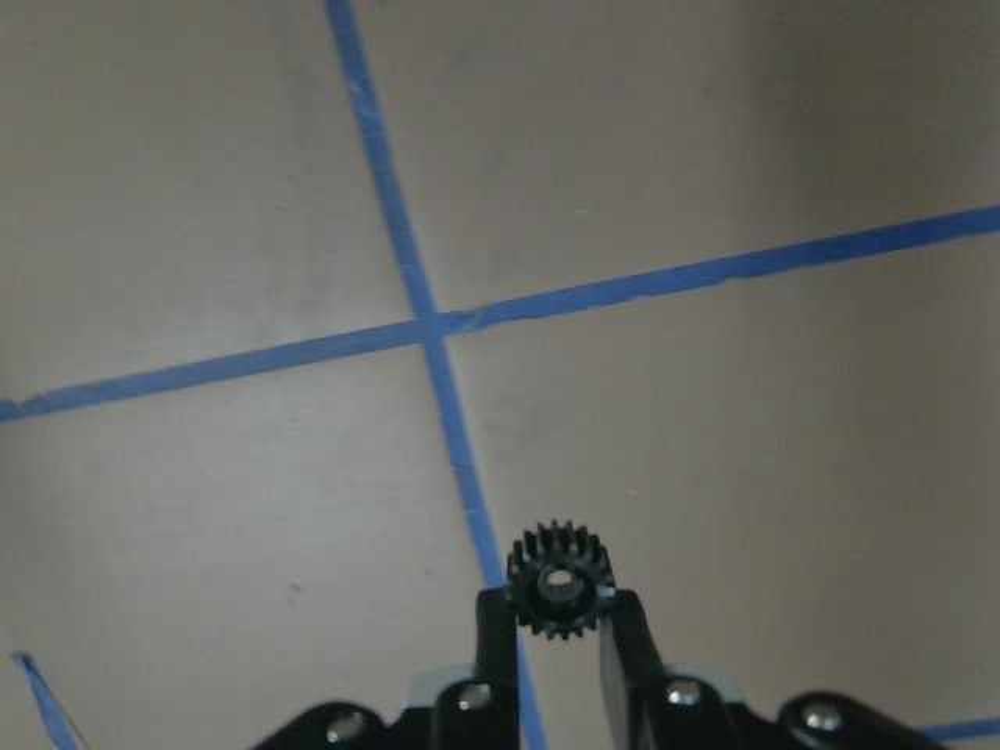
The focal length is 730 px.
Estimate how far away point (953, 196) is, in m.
0.262
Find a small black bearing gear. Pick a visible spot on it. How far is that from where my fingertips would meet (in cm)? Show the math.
Where the fingertips would meet: pixel (556, 636), depth ≈ 16.0 cm
Small black bearing gear: pixel (571, 600), depth ≈ 14.7 cm
Forward = object depth − fingertip depth = 14.7 − 16.0 = -1.3 cm
Right of the fingertips ≈ 0.2 cm
Down from the fingertips ≈ -1.2 cm
Total distance = √(forward² + right² + down²) = √((-1.3)² + 0.2² + (-1.2)²) = 1.8 cm
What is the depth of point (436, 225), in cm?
27.8
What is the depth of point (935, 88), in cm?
25.2
